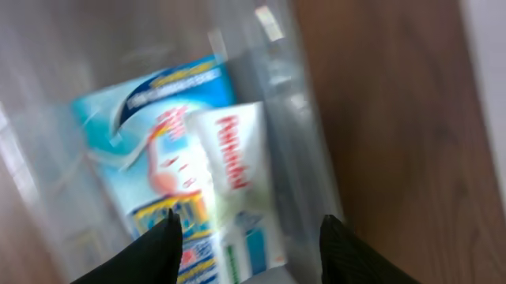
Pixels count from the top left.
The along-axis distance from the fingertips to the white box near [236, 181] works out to 3.1 in.
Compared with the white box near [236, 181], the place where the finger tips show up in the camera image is lower.
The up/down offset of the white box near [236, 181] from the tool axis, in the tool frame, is 1.1 in down.
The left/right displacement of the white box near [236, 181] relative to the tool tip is 0.4 in to the left.
